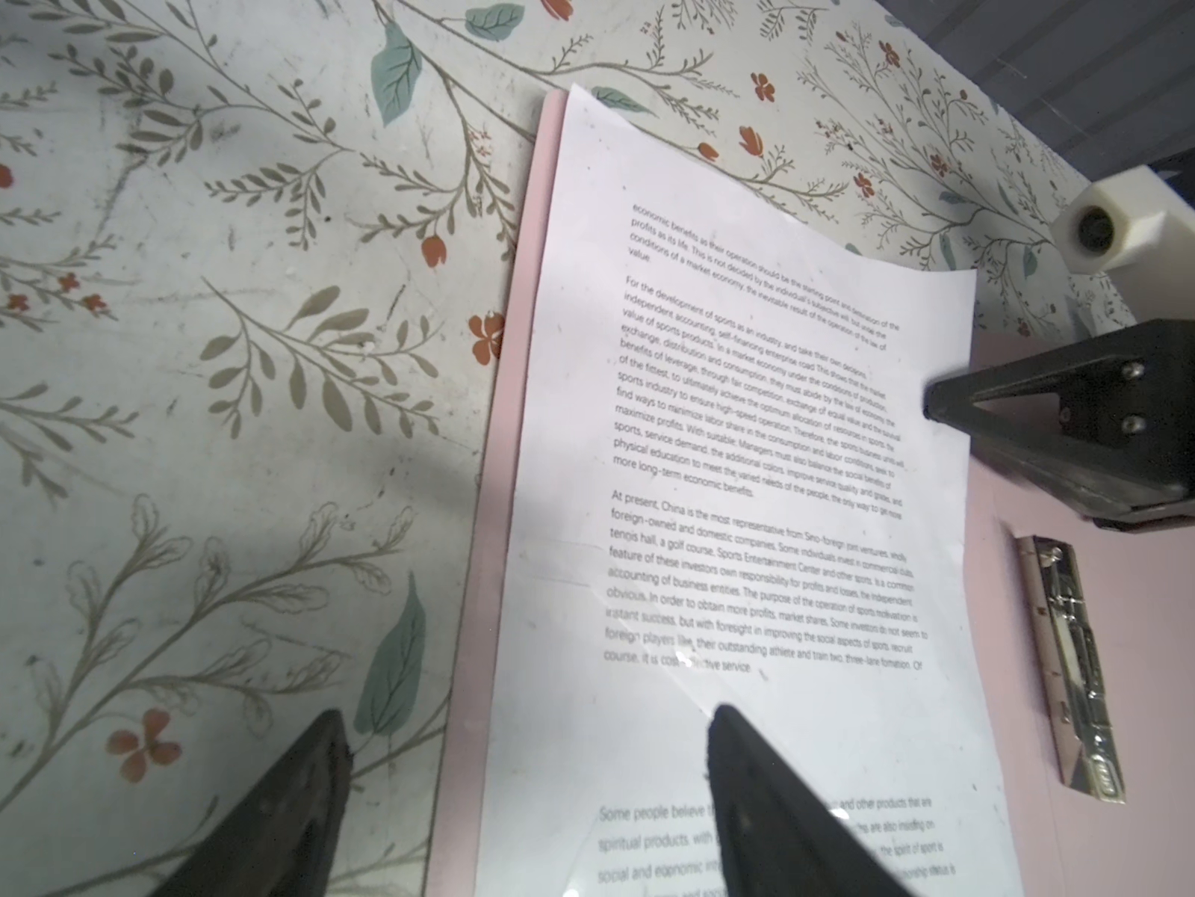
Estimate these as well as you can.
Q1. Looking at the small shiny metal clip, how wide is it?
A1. 0.9 inches

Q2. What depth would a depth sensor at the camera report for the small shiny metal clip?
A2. 8.1 inches

